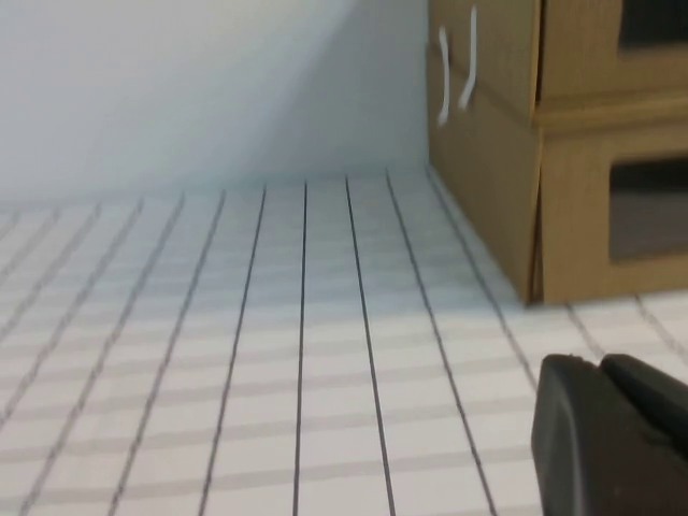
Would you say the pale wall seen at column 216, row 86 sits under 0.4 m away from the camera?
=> no
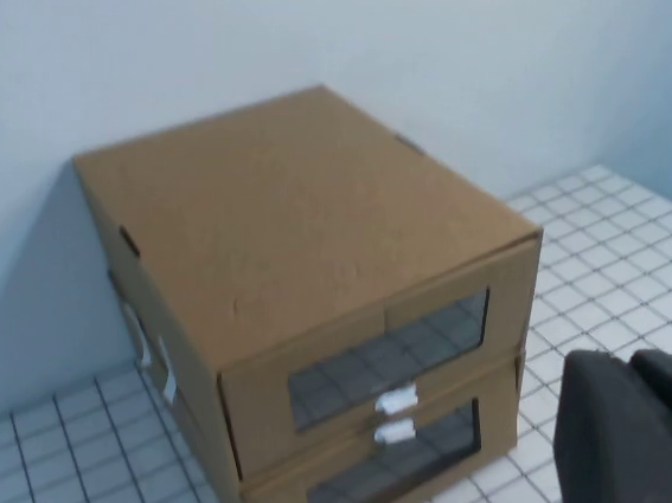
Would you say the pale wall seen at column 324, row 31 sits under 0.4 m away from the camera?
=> no
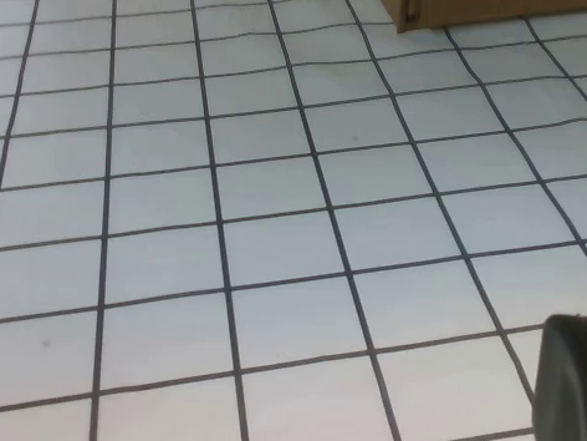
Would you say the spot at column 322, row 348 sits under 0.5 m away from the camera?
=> yes
